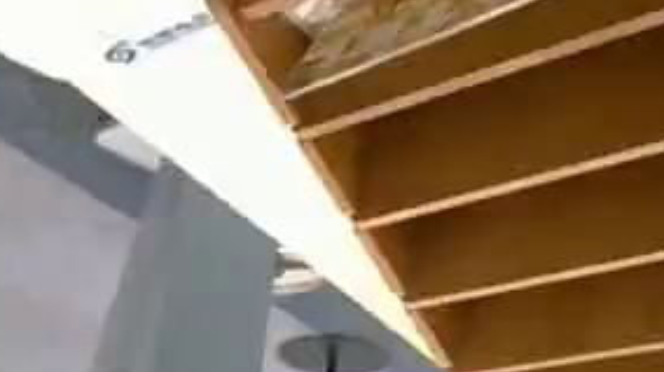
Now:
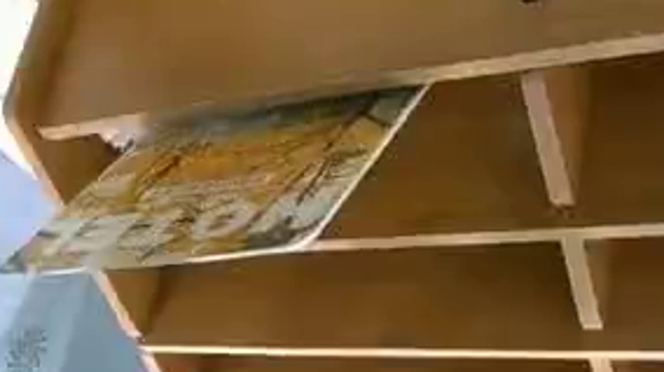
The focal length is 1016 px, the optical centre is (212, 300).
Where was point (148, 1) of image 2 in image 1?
out of view
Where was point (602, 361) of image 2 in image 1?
out of view
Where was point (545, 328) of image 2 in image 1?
out of view
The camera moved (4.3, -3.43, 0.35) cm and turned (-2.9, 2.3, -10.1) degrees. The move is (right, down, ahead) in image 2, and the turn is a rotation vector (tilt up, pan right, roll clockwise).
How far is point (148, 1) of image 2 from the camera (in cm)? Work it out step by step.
Same point in image 1: out of view, so can't triangulate
Depth ≈ 19.8 cm
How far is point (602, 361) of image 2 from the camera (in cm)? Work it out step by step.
Same point in image 1: out of view, so can't triangulate
Depth ≈ 17.6 cm
